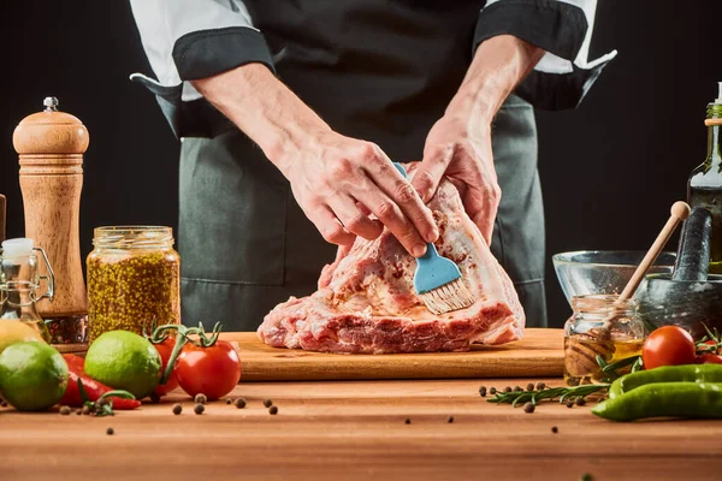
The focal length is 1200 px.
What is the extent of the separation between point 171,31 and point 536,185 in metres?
1.25

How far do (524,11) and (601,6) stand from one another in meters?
1.71

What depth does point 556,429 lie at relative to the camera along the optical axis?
1.95 metres

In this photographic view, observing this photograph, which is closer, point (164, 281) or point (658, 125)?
point (164, 281)

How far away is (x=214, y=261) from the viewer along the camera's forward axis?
3695 millimetres

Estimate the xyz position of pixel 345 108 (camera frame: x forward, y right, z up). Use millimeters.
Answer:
(3514, -44, 385)

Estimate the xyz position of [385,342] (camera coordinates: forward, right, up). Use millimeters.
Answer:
(2621, 54, -221)

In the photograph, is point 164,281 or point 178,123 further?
point 178,123

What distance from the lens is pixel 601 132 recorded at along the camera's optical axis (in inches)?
199

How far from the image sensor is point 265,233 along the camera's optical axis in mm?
3611

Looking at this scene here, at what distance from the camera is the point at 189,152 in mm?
3785

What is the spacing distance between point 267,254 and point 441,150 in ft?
2.86

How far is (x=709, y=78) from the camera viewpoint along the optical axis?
5020mm

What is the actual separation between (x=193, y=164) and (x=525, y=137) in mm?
1036

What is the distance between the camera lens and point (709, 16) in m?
4.99

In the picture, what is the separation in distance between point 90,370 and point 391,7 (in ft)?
5.62

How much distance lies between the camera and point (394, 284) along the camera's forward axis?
279 centimetres

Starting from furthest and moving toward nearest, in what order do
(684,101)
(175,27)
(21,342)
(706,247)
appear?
(684,101) > (175,27) > (706,247) > (21,342)

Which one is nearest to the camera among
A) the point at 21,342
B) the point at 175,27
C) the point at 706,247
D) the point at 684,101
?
the point at 21,342

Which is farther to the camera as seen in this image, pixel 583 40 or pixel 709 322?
pixel 583 40

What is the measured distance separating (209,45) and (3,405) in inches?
53.3

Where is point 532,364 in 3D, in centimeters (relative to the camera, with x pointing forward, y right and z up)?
(254, 36, -26)

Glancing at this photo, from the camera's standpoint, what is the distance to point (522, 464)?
184 centimetres
